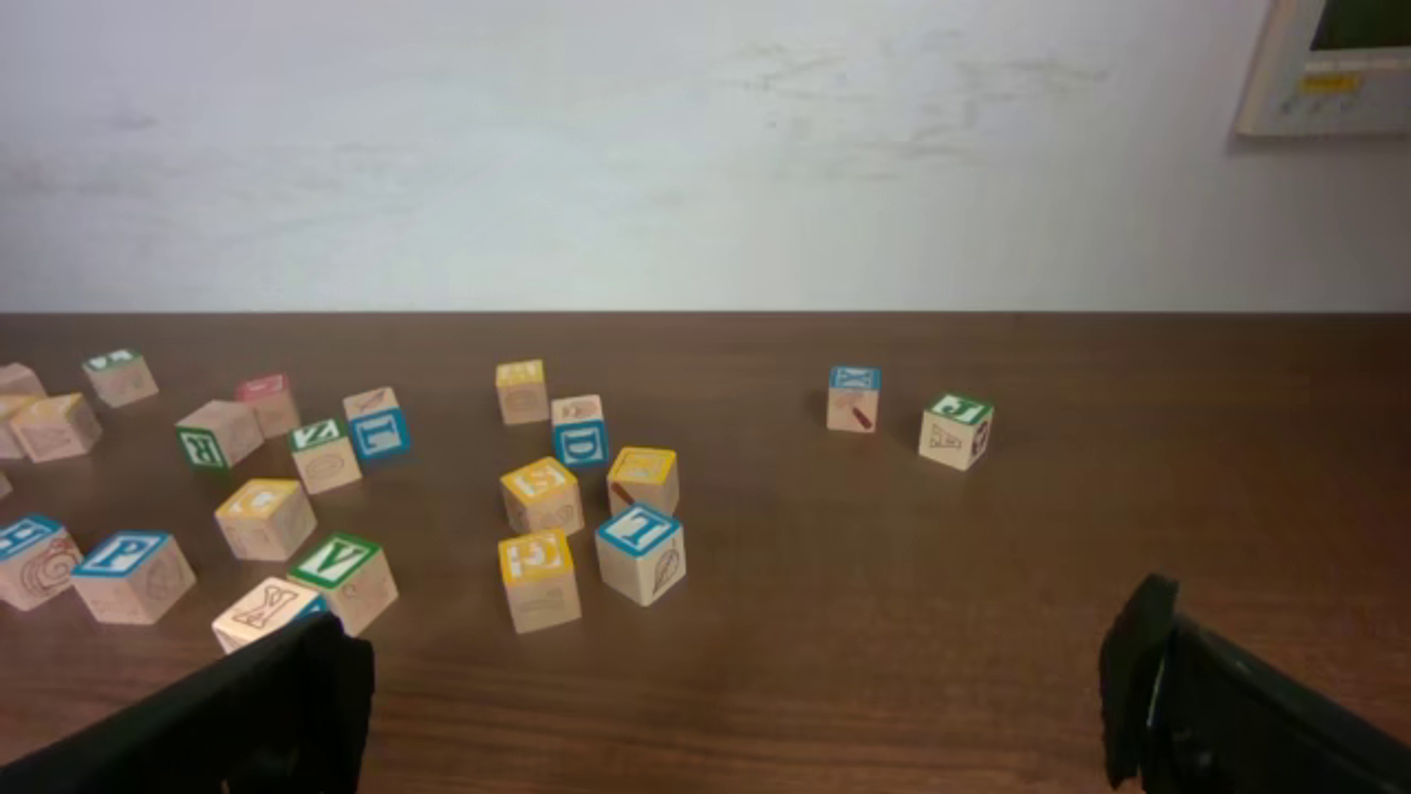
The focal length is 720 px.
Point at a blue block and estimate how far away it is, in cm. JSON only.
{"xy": [380, 433], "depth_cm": 44.3}
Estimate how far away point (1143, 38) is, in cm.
50.2
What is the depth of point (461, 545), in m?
0.373
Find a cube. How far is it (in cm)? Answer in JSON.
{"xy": [345, 572], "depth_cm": 31.5}
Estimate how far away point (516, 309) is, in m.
0.650
